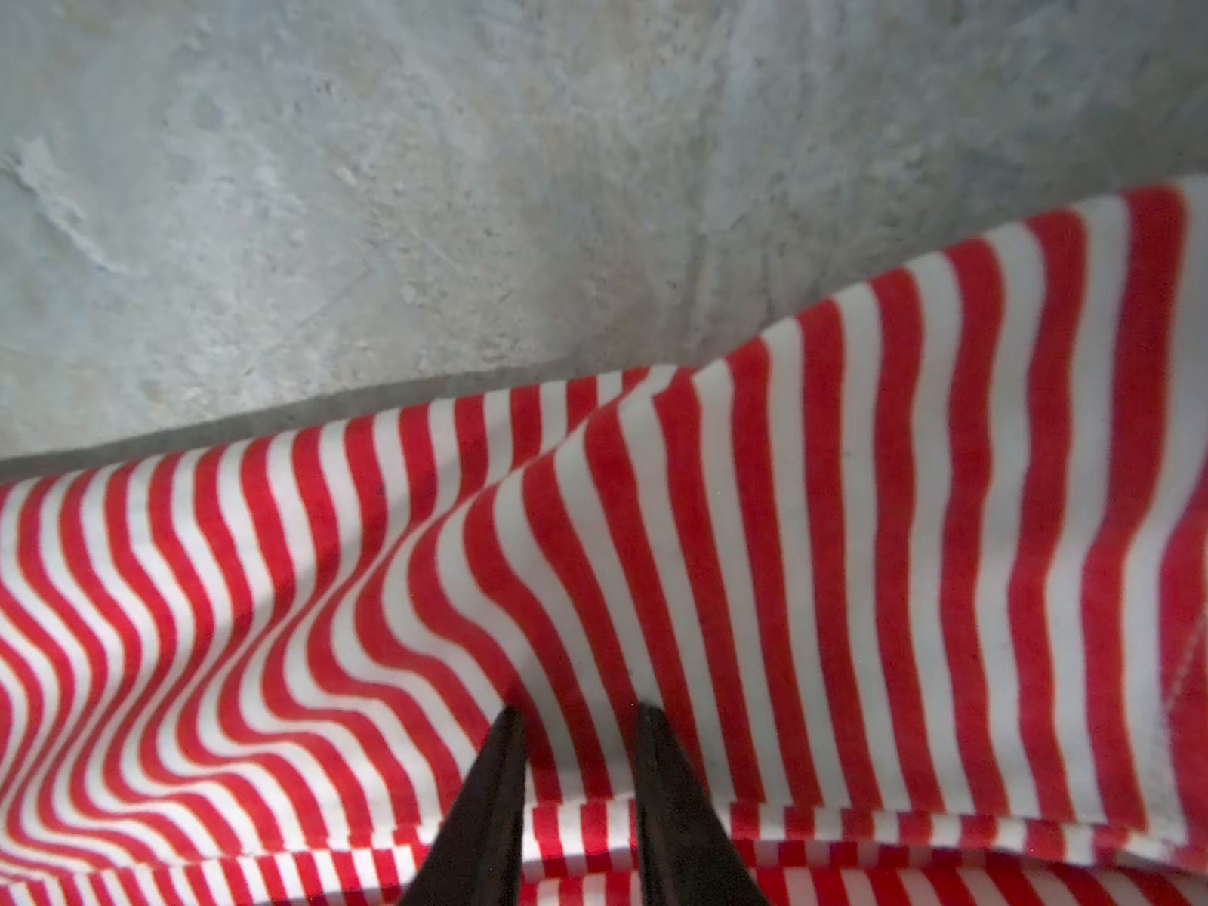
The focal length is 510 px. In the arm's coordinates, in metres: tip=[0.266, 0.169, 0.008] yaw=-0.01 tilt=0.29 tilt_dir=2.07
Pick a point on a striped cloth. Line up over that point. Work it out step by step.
Striped cloth: at (852, 510)
Going straight down, the gripper lands at: (569, 737)
Gap right in the image ≈ 0.044 m
Gap up in the image ≈ 0.044 m
Image right, in the arm's axes = (cos(yaw), sin(yaw)) = (cos(-0.01), sin(-0.01)) = (1.000, -0.010)
Image up, in the arm's axes = (-sin(yaw), cos(yaw)) = (0.010, 1.000)
Move = gap right · image right + gap up · image up = 0.044 · (1.000, -0.010) + 0.044 · (0.010, 1.000) = (0.044, 0.044) m
Target = tip + move = (0.266, 0.169) + (0.044, 0.044) = (0.310, 0.213) m
Length of the move = √(0.044² + 0.044²) = 0.062 m
Lined up before moving (within 0.02 m)? 0.062 ≥ 0.02, so no
